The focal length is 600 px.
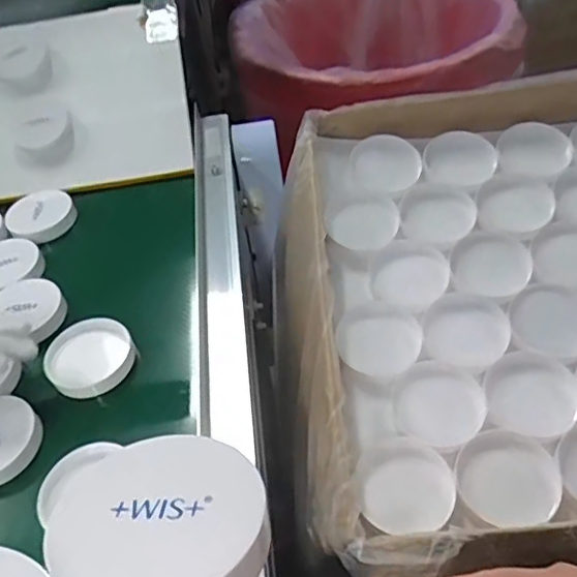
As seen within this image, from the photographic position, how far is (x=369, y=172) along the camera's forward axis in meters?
0.641

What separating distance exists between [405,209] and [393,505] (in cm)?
30.1

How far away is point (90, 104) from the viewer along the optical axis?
80.0cm

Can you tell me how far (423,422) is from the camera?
0.498 m

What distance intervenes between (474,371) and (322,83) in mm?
768

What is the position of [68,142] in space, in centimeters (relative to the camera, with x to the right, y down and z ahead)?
(-27.9, -18.6, 75.7)

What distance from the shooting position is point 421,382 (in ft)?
1.710

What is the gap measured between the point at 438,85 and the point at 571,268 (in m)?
0.630

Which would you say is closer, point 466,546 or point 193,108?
point 466,546

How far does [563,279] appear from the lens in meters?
0.559

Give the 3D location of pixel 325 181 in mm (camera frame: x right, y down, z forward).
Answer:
(40, -116, 647)

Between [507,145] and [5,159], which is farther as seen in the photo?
[5,159]

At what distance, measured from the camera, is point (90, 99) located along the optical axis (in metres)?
0.800

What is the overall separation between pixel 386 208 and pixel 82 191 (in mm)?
365

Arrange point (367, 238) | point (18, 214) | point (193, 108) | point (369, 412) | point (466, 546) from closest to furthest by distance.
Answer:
1. point (466, 546)
2. point (369, 412)
3. point (367, 238)
4. point (18, 214)
5. point (193, 108)

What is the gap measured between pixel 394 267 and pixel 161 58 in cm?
44.7

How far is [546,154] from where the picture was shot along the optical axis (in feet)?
2.100

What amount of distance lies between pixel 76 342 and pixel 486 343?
37.5 centimetres

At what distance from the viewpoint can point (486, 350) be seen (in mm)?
530

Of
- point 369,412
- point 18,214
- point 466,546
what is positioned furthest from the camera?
point 18,214

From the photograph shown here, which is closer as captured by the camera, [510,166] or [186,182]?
[510,166]

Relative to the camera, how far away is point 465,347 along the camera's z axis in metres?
0.533

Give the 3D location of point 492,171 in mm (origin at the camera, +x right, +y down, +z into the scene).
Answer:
(217, -125, 633)
